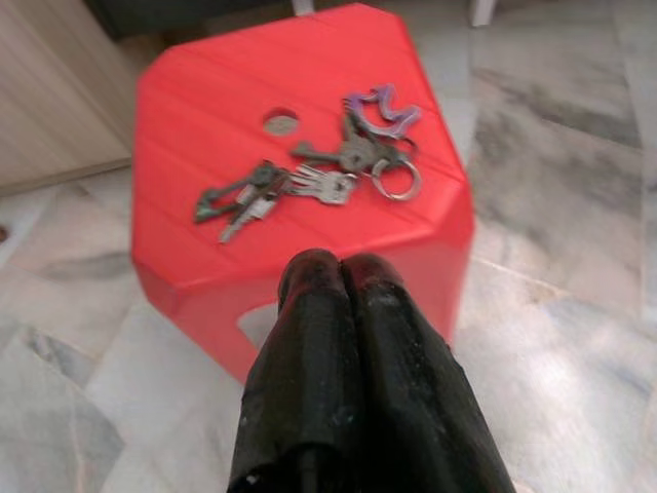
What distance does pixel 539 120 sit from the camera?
0.82 meters

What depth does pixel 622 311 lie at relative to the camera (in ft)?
2.14

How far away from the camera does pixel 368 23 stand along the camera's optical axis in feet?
1.21

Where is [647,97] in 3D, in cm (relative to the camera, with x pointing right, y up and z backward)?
(63.5, 29.1, -81.3)

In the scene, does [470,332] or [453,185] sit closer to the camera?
[453,185]

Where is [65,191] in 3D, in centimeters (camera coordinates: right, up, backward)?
(-57.0, 11.4, -90.0)

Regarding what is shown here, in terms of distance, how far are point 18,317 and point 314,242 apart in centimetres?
78.8

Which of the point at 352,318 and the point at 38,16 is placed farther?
the point at 38,16

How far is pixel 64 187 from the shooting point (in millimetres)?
905

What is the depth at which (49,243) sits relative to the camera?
0.85 m

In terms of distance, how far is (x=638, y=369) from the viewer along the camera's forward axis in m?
0.62

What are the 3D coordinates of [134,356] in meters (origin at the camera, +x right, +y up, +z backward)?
(-0.337, -0.198, -0.727)

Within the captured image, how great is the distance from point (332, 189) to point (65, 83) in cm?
56.5

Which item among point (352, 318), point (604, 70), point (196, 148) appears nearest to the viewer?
point (352, 318)

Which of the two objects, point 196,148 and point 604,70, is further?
point 604,70

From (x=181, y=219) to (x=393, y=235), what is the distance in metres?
0.16

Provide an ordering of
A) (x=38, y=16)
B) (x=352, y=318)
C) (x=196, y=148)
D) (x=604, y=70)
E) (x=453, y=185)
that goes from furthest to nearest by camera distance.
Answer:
(x=604, y=70)
(x=38, y=16)
(x=196, y=148)
(x=453, y=185)
(x=352, y=318)

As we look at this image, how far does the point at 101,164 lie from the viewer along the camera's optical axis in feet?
2.68

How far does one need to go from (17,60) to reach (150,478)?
64.5 cm

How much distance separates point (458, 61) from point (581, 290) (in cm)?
54.2

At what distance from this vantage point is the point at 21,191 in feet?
2.89

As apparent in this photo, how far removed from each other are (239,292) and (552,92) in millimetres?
832

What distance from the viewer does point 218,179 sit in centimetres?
31.8
